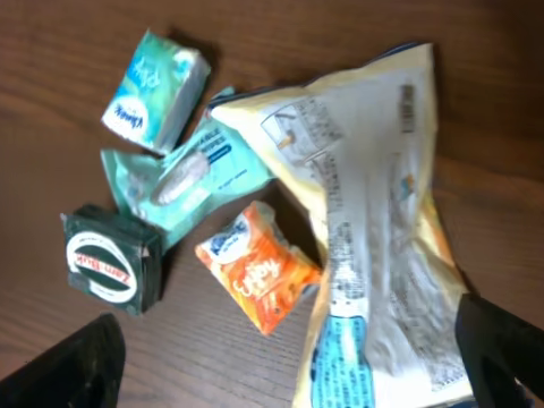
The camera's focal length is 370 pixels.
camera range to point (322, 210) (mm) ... 172
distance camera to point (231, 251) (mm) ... 220
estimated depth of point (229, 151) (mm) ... 229
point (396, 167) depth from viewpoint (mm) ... 187
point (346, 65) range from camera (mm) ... 254
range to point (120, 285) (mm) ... 245
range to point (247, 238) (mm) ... 217
